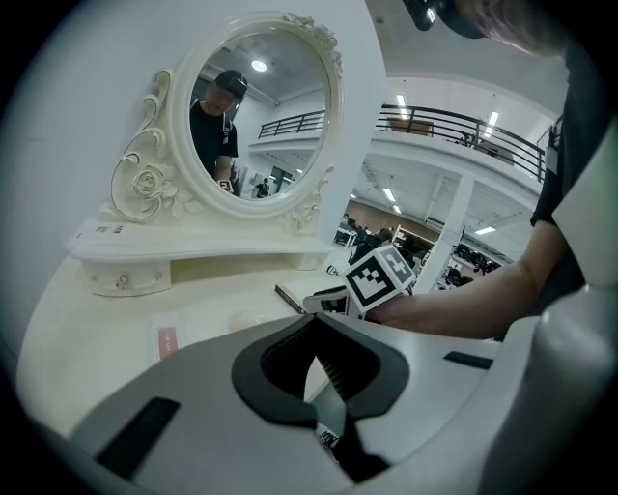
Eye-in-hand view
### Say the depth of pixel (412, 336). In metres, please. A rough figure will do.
0.06

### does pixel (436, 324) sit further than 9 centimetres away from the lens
Yep.

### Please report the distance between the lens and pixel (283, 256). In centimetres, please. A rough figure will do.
57

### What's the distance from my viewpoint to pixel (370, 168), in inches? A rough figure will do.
142

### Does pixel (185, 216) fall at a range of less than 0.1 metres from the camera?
Nope.

